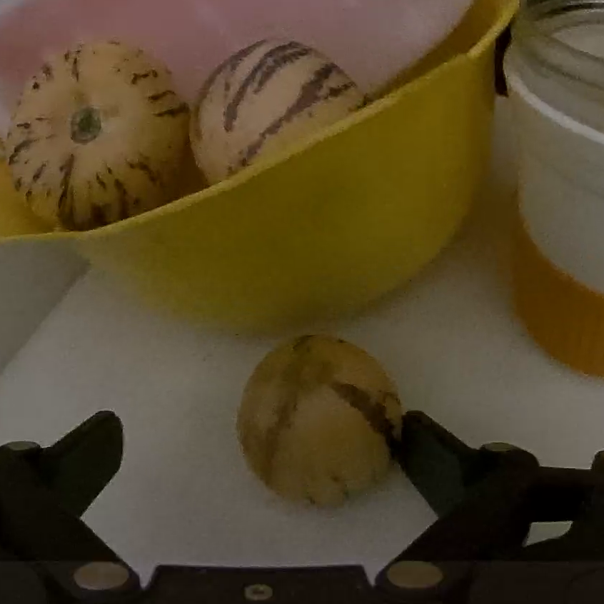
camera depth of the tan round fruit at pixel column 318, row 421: 5.2 in.
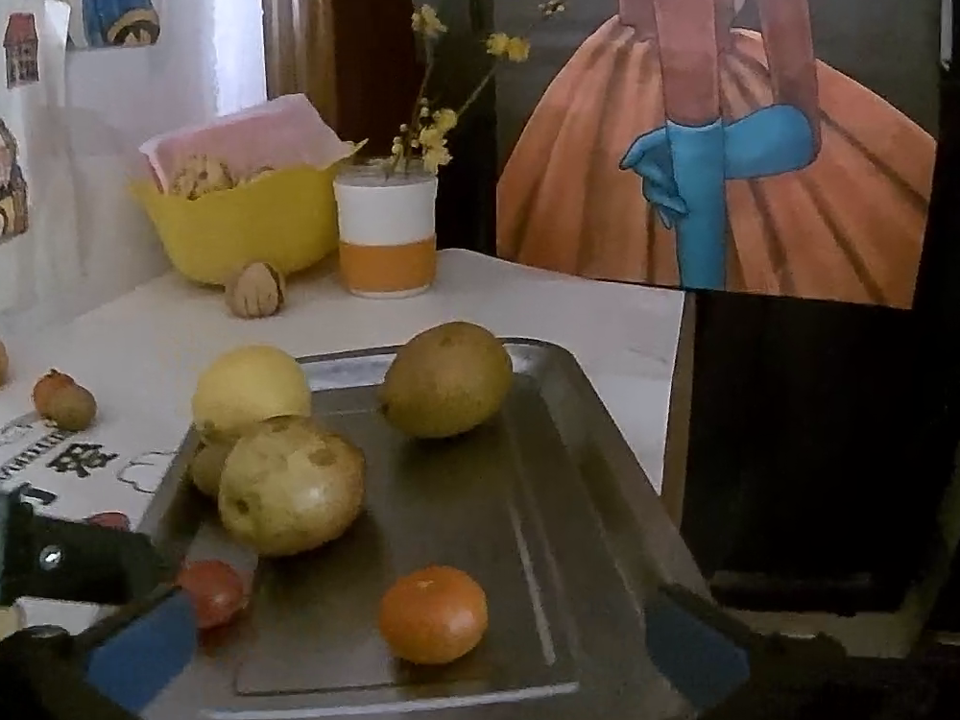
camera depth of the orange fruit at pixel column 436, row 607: 8.1 in.
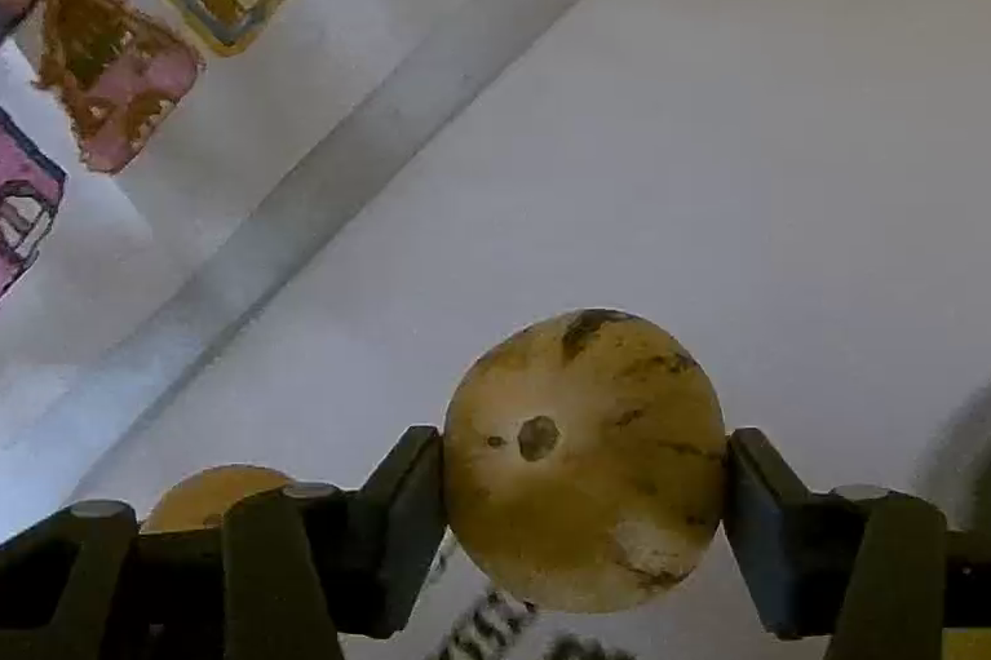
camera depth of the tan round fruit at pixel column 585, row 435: 5.0 in.
